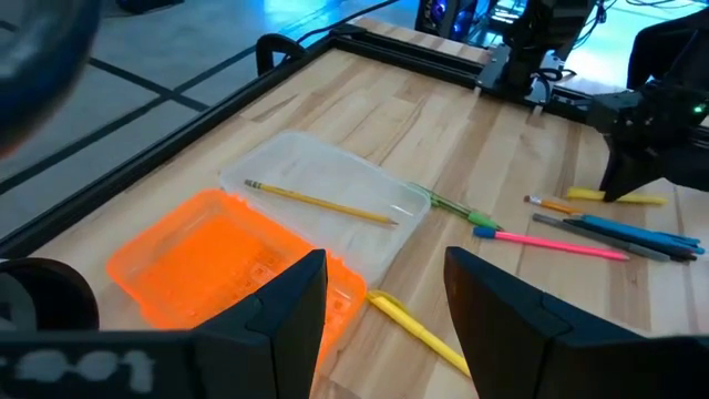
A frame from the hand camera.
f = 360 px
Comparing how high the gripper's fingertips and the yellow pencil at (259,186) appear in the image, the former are lower.
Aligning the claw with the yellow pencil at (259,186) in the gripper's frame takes 130 millimetres to the left and 76 millimetres down.
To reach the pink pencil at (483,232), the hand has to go right.
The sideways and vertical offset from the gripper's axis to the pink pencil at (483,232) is 135 millimetres to the right and 118 millimetres down.
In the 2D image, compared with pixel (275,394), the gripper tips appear higher.
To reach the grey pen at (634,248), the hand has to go right.
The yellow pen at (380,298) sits 247 millimetres from the gripper's fingertips.
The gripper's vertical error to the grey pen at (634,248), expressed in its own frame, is 137 millimetres down.
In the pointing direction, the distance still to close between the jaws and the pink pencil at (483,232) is 283 millimetres.
